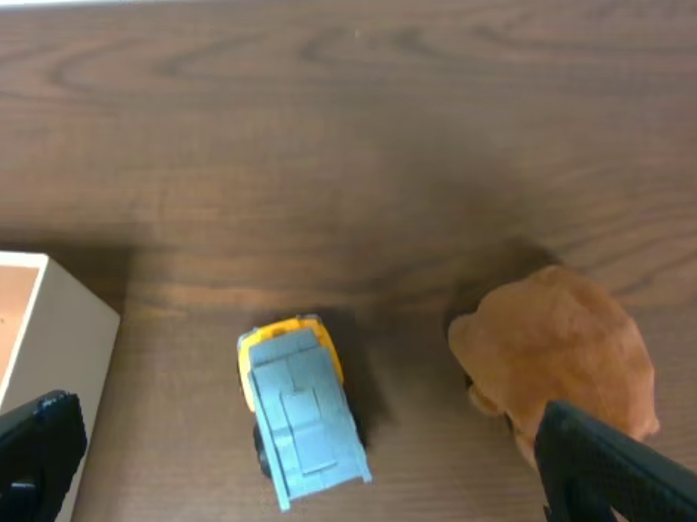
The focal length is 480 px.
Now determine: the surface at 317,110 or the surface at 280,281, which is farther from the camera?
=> The surface at 317,110
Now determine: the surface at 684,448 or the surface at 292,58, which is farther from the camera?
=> The surface at 292,58
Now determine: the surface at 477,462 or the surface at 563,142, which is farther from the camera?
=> The surface at 563,142
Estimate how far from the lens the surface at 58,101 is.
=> 41.5 cm
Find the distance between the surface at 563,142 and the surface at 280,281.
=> 26.0 cm
